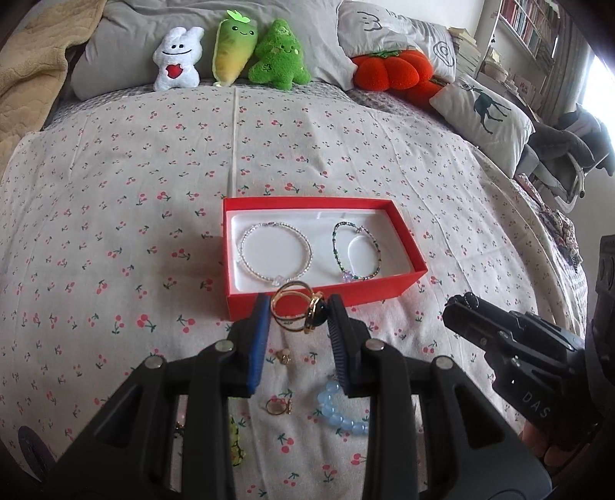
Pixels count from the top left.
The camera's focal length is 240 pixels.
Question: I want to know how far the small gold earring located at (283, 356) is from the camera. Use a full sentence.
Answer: In this image, the depth of the small gold earring located at (283, 356) is roughly 18.1 centimeters.

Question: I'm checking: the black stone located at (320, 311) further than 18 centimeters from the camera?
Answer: nope

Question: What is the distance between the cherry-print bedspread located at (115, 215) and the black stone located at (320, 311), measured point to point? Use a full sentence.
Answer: Going straight from the cherry-print bedspread located at (115, 215) to the black stone located at (320, 311) covers 25.7 centimeters.

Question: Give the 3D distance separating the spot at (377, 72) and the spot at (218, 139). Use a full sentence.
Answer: The real-world distance between the spot at (377, 72) and the spot at (218, 139) is approximately 62.6 centimeters.

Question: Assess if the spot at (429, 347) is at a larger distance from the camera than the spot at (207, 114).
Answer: nope

